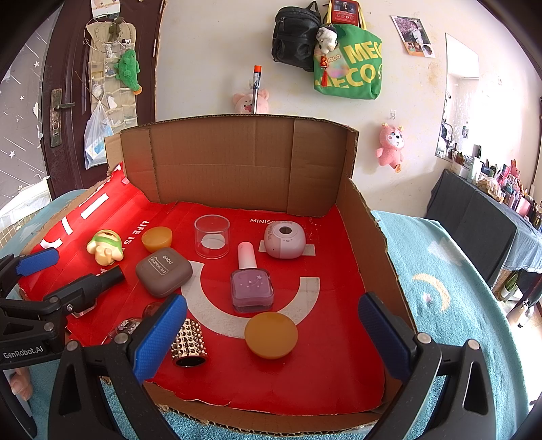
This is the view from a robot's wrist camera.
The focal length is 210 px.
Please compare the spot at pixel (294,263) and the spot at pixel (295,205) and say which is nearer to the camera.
The spot at pixel (294,263).
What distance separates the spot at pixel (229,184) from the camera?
11.2in.
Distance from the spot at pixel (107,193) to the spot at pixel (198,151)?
6.5in.
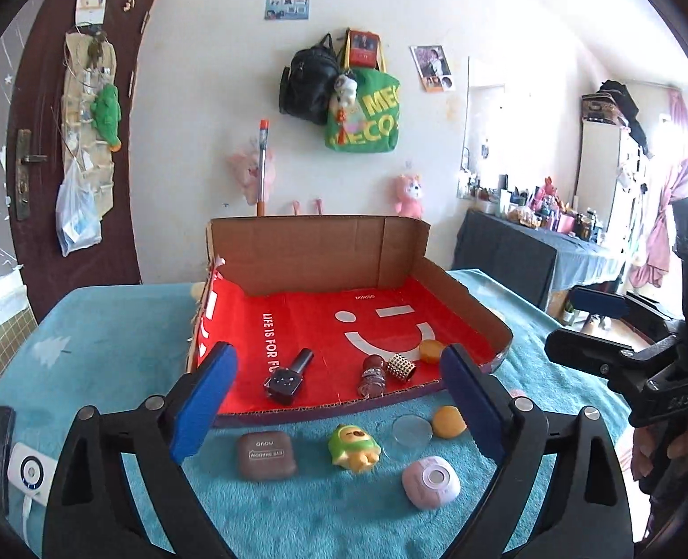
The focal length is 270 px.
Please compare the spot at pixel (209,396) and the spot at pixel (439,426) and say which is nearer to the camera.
The spot at pixel (209,396).
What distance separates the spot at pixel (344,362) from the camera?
12.8in.
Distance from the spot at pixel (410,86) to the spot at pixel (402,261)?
44.3in.
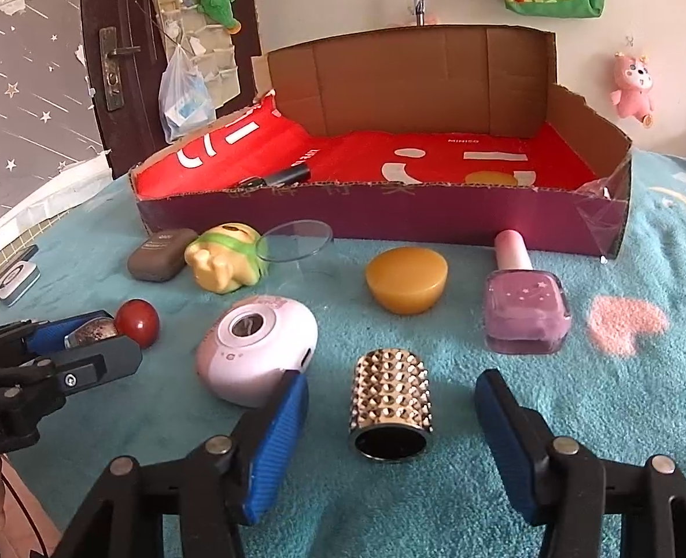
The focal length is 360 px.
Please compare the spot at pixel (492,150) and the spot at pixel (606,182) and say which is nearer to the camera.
The spot at pixel (606,182).
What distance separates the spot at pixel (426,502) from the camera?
3.5in.
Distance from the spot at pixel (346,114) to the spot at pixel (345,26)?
39.0in.
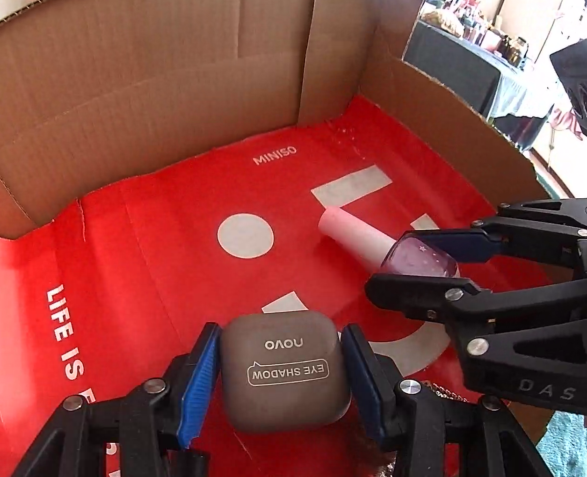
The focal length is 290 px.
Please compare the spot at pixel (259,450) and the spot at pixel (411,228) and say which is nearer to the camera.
The spot at pixel (259,450).
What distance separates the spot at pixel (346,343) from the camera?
4.1in.
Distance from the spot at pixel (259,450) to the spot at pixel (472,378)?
3.5in.
